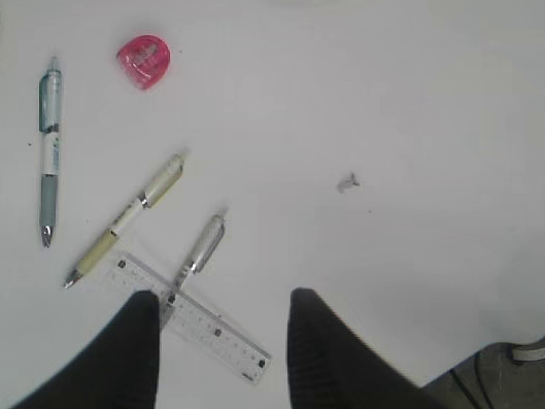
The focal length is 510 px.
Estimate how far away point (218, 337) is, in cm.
42.2
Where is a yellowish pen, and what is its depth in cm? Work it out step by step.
Pixel: (170, 173)
Opposite edges: (65, 287), (183, 159)
Size in pixels = sqrt((183 - 65)^2 + (287 - 159)^2) = 174 px
True size: about 13.8 cm
Distance = focal length * true size / size in pixels = 510 * 13.8 / 174 = 40.4 cm
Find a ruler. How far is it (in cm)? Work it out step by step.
Pixel: (202, 326)
Opposite edges: (108, 266), (267, 368)
Size in pixels = sqrt((267 - 108)^2 + (368 - 266)^2) = 189 px
True size: about 16.0 cm
Distance = focal length * true size / size in pixels = 510 * 16.0 / 189 = 43.2 cm
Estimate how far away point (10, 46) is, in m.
0.40
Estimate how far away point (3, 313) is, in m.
0.38
